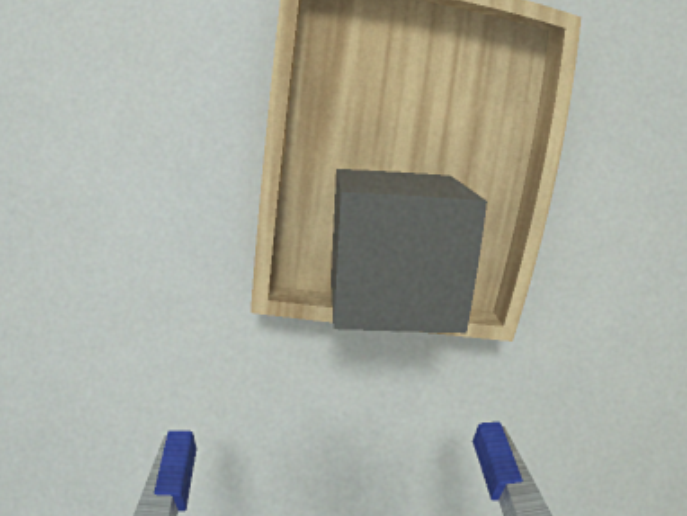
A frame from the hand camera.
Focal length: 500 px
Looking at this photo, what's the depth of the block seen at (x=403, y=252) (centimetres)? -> Somewhere near 13.3 centimetres.
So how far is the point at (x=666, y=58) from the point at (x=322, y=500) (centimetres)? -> It's about 24.5 centimetres.
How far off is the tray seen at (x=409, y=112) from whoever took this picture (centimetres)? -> I'd say 15.9 centimetres.
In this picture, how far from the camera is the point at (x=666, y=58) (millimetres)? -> I'd say 157 millimetres.
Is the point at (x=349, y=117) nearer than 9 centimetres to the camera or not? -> Nope.
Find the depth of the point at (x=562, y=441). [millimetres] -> That's 213 millimetres.
